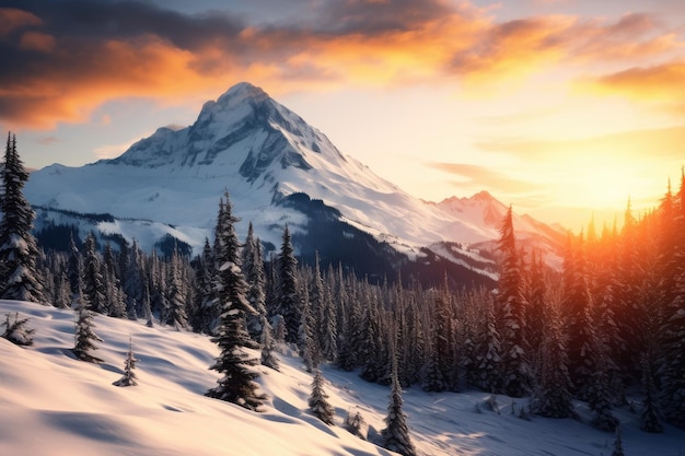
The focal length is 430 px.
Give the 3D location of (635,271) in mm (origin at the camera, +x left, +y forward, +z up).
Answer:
(-30274, 44219, -4527)

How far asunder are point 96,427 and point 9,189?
29954 millimetres

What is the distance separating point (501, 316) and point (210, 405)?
111ft

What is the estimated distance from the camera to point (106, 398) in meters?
9.08

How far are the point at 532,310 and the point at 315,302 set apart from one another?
2841 centimetres

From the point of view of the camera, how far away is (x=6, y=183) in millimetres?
28891

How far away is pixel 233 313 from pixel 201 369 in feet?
14.7

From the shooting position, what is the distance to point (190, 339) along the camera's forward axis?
88.3 ft

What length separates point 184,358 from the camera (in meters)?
21.1

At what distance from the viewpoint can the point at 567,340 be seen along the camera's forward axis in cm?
3703

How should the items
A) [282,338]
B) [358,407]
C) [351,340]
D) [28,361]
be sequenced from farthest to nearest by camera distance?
[351,340] → [282,338] → [358,407] → [28,361]

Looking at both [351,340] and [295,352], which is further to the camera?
[351,340]

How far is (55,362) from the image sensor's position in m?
13.2

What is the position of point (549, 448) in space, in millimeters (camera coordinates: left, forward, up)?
(-13209, 27234, -14080)

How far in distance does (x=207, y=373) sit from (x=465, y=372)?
3626 cm

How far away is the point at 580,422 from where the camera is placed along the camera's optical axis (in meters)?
32.2

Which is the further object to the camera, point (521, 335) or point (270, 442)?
point (521, 335)

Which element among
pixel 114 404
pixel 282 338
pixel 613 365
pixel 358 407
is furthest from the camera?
pixel 282 338

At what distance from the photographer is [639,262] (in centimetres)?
4575

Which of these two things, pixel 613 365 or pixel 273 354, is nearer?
pixel 273 354

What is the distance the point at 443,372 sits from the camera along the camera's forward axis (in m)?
48.8

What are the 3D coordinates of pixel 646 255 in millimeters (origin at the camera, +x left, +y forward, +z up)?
(-34225, 48188, -3083)

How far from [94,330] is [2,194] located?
15284 mm
